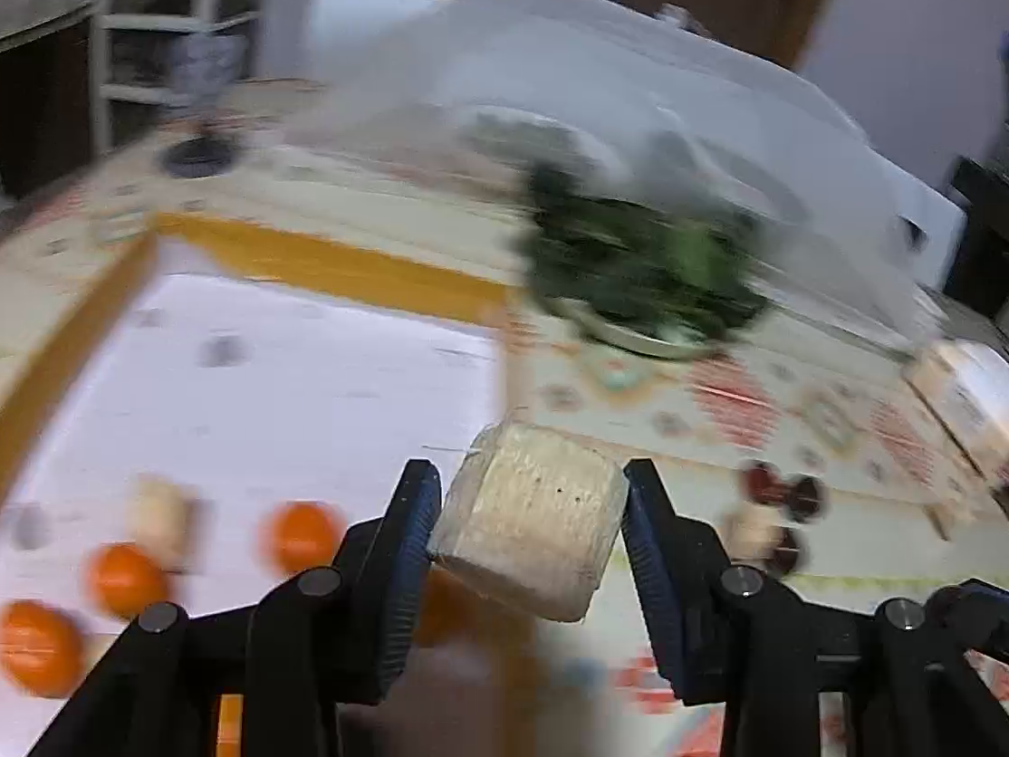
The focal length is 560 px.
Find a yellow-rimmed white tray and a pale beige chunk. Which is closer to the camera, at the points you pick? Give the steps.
Yellow-rimmed white tray: at (319, 251), depth ≈ 30.7 cm
Pale beige chunk: at (535, 531), depth ≈ 10.0 cm
Depths: 10.0 < 30.7
Closer: pale beige chunk
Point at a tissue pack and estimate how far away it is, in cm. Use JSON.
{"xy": [969, 396], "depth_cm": 40.5}
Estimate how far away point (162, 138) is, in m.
0.432
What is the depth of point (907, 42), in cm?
115.1
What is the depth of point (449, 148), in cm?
48.2
